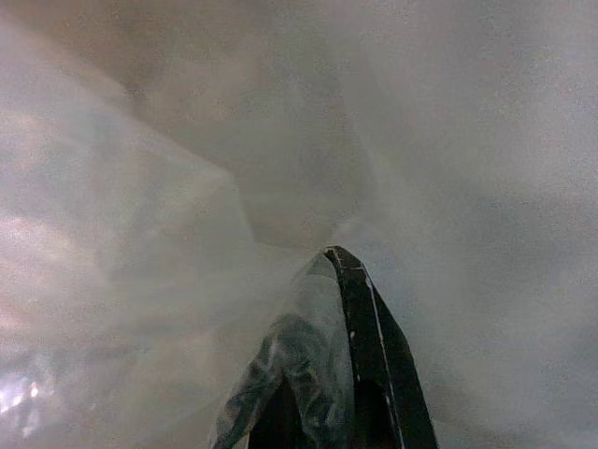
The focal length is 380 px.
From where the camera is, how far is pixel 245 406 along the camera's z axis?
0.066 metres

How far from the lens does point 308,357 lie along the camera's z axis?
75 mm

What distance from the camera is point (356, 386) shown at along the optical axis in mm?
65

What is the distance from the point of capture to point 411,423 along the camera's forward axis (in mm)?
66

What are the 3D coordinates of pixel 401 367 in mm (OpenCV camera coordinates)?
(18, 27, 70)

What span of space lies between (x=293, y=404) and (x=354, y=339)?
1.5 cm

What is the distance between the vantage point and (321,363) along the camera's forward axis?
81 millimetres

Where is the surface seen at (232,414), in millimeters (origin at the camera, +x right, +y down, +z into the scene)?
(-12, 34, 66)

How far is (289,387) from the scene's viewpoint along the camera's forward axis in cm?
6.5

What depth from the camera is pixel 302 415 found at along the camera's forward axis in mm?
66

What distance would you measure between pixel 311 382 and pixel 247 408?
12mm

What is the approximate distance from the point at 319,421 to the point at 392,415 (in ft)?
0.043

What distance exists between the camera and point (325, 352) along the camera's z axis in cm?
6.9

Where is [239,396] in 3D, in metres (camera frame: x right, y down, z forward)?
(-0.011, 0.031, 0.067)

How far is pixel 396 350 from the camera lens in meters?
0.072
